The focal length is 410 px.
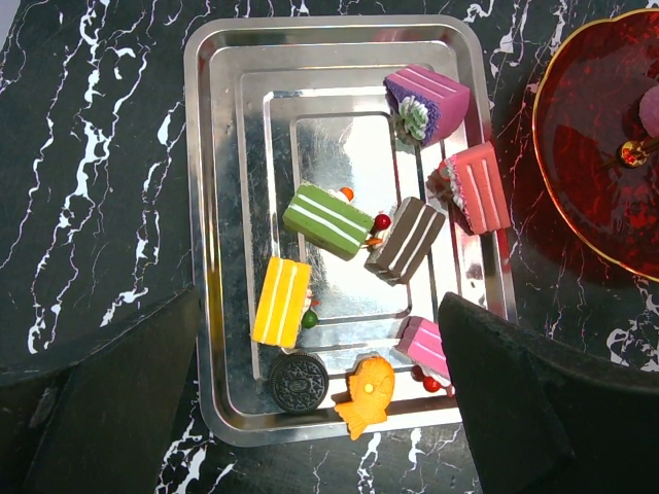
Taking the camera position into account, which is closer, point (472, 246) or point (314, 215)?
point (314, 215)

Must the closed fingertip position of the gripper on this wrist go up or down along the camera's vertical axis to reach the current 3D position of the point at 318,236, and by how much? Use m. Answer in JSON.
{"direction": "up", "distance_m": 0.029}

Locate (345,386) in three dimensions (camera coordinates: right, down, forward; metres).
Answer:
(0.019, 0.109, 0.322)

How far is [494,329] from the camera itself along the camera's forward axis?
4.06 inches

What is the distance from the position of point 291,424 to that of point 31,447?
0.27 meters

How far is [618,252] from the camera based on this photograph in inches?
13.77

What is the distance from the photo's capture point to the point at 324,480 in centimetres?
31.4

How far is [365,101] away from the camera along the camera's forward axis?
0.35 metres

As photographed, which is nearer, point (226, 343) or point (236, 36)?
point (226, 343)

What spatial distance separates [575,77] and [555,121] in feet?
0.15

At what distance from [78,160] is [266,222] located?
16.2 cm

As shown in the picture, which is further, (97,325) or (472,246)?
(472,246)

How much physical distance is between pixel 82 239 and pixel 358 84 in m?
0.27

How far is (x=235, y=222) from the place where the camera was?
0.33m

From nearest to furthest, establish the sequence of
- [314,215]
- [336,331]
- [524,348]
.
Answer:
1. [524,348]
2. [314,215]
3. [336,331]

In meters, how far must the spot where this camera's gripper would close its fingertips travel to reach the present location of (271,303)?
0.15

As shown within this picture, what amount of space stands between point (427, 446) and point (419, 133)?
25.6 centimetres

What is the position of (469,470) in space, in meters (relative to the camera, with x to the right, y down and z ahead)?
(0.119, 0.179, 0.323)

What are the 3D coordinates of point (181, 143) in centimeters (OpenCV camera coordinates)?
(-11.7, -8.9, 33.6)

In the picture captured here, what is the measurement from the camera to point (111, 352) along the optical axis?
0.291ft

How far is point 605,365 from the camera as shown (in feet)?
0.27

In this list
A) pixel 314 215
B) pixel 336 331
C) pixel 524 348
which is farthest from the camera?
pixel 336 331

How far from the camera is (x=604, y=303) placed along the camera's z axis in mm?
349

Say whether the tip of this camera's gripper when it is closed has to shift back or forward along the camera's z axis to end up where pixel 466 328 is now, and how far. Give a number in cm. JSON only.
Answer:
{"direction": "back", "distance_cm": 3.0}

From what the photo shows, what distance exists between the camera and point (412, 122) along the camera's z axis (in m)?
0.33

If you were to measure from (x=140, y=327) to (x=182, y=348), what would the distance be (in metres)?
0.03

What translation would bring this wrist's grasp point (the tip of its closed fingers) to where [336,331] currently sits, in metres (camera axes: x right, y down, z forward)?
(0.013, 0.048, 0.178)
